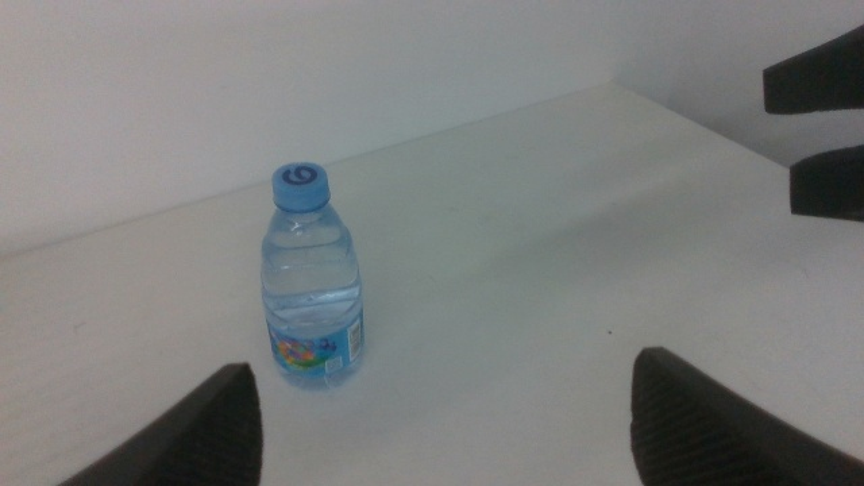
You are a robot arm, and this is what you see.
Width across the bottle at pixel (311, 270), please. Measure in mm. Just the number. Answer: 60
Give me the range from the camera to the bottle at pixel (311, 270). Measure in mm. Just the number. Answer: 373
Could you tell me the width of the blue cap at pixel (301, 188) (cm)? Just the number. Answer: 3.2
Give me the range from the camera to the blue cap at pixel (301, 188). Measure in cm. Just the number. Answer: 35.1
